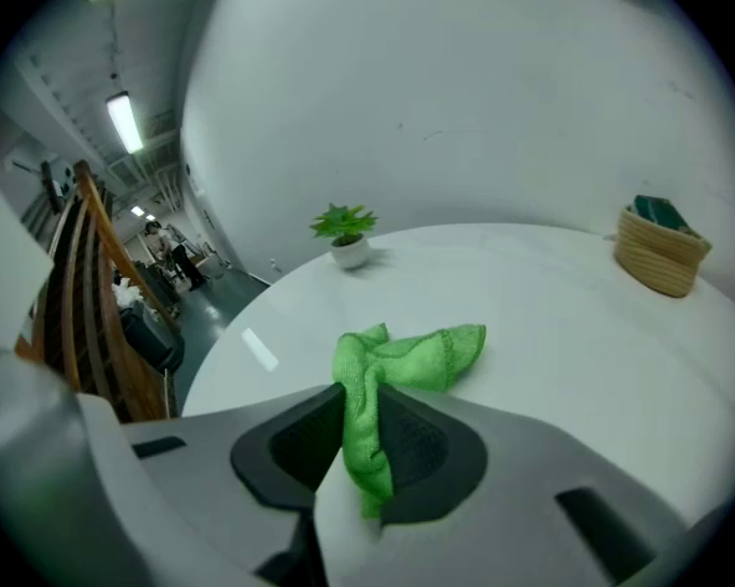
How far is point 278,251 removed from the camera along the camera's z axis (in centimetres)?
120.2

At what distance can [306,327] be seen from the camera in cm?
21.6

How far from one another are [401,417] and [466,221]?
440 millimetres

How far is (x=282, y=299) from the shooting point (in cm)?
27.7

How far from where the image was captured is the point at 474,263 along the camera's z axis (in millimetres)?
239

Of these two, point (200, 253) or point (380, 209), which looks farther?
point (200, 253)

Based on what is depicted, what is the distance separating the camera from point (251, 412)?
61mm

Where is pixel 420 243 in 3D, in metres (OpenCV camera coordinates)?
(0.094, -0.088, 0.320)

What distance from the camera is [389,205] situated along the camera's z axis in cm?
49.4

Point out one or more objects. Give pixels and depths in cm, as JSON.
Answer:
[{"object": "green cloth", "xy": [396, 358], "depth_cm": 11.8}]

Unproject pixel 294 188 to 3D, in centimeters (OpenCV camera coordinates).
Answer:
(-30.2, -44.4, 68.7)

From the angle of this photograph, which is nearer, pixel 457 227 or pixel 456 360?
pixel 456 360

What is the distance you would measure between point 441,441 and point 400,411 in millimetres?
30

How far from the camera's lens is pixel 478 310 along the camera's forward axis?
0.176 metres

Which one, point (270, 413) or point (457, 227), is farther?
point (457, 227)

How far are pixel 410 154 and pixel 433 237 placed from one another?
0.225 m

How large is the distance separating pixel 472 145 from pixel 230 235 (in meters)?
2.514

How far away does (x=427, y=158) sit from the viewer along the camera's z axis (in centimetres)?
35.5
